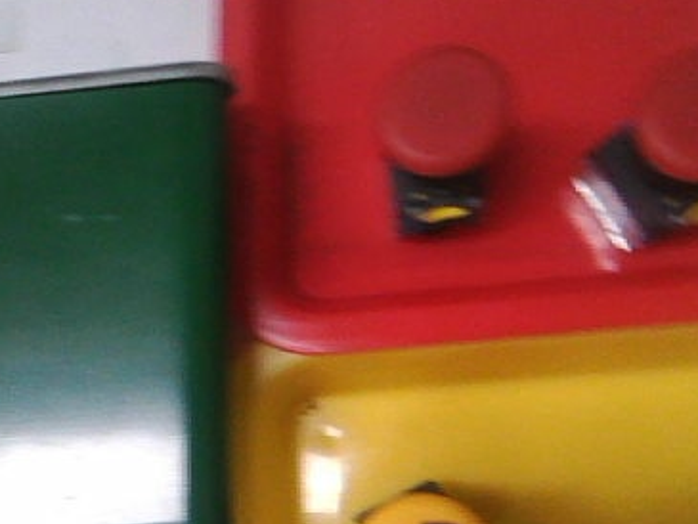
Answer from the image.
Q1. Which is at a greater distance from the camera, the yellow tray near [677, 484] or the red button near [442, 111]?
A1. yellow tray

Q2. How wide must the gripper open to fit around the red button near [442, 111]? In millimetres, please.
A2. 35

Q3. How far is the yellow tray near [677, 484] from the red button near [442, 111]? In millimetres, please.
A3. 149

